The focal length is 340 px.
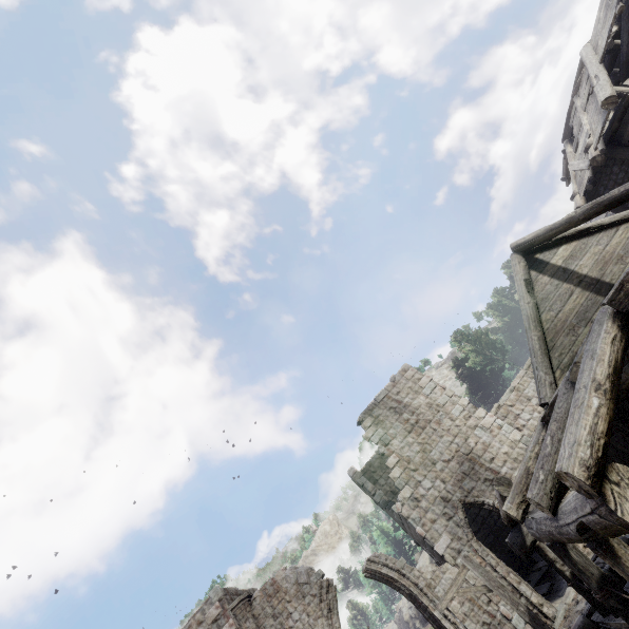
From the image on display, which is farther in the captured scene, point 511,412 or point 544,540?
point 511,412

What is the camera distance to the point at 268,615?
42.7 feet

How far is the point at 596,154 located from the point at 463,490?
15357mm

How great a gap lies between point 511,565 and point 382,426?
355 inches

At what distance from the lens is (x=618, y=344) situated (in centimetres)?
426

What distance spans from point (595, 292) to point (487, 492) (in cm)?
882

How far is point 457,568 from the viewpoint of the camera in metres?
12.2

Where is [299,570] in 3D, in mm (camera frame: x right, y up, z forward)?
(-556, -10376, 13598)

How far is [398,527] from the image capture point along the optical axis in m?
58.5

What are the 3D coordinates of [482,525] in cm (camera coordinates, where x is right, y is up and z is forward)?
(882, -1095, 1718)

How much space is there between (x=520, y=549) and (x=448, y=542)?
17.3 ft

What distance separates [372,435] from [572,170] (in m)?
17.0

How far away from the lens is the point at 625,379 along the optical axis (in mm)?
4992

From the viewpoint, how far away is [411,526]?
13.9m

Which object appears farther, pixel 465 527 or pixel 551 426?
pixel 465 527

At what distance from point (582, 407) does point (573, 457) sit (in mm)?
642

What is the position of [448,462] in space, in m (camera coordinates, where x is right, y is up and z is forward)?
(5.90, -6.49, 14.53)

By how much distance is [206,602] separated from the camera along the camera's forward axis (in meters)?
13.5

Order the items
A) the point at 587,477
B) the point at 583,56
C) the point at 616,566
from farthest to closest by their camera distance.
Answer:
the point at 583,56 → the point at 616,566 → the point at 587,477

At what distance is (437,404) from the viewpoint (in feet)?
53.4

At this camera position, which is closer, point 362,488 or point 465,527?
point 465,527

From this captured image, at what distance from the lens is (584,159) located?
1585cm

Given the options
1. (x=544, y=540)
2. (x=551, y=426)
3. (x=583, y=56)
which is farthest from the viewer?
(x=583, y=56)
